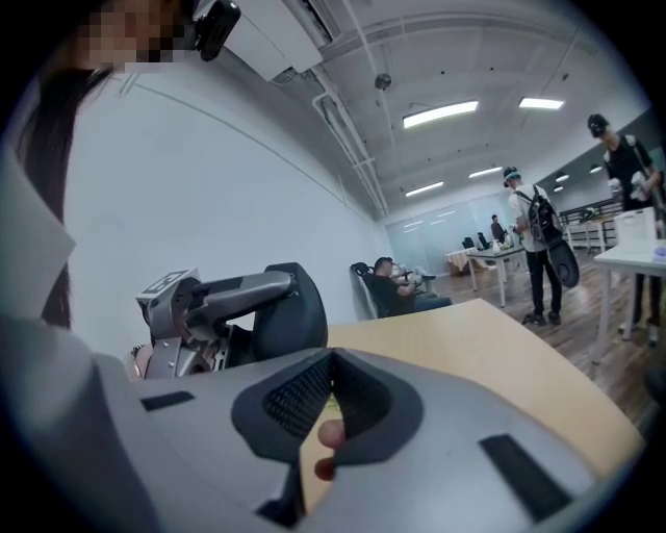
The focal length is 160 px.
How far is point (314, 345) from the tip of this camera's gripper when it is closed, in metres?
0.02

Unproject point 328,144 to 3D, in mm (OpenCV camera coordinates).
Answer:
(-111, -2250, 2397)

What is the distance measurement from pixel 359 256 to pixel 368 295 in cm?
58.2

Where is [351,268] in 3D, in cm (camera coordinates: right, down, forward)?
(20.2, -1.0, 188.5)

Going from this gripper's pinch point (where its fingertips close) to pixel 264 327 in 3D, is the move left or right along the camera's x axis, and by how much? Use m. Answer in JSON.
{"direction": "left", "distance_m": 0.053}

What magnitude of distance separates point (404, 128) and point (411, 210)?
103.01 inches

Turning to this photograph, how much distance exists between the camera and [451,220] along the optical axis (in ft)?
13.45

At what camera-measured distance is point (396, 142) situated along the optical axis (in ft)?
9.35

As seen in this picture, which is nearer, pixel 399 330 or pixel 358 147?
pixel 399 330

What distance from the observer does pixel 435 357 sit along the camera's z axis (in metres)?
0.42

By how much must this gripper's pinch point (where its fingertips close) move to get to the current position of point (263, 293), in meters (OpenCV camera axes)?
(-0.053, -0.032, 0.020)

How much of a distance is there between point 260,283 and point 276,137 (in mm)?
1617

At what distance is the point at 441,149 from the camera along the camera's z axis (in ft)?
10.26

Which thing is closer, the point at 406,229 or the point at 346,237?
the point at 346,237

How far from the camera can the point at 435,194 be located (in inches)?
166.72

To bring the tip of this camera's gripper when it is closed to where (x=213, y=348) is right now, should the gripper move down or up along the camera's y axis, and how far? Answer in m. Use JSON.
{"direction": "down", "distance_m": 0.037}

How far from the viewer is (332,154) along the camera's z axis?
2613 mm

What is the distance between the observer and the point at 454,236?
4090 millimetres

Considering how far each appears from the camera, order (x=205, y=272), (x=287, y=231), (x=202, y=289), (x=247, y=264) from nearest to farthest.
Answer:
(x=202, y=289), (x=205, y=272), (x=247, y=264), (x=287, y=231)

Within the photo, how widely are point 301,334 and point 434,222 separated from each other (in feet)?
17.92

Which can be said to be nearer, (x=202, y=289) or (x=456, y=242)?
(x=202, y=289)

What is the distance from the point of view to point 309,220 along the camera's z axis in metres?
1.29

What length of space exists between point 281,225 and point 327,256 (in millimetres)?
556

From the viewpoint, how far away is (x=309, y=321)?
12.9cm

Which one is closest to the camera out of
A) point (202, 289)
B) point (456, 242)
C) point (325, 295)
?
point (202, 289)

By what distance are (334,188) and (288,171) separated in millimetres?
1102

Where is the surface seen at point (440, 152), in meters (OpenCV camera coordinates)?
(2.925, -3.212, 3.250)
